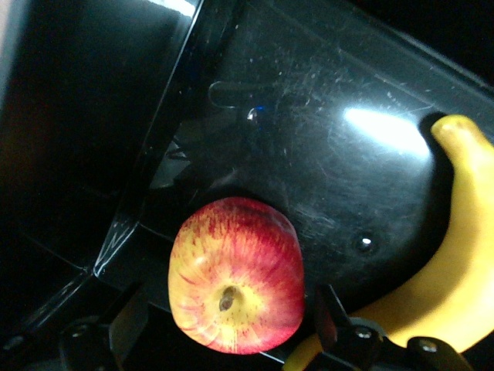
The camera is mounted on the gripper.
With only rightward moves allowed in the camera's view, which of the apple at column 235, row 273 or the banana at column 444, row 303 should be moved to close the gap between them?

the apple

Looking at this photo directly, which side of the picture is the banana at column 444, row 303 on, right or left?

right

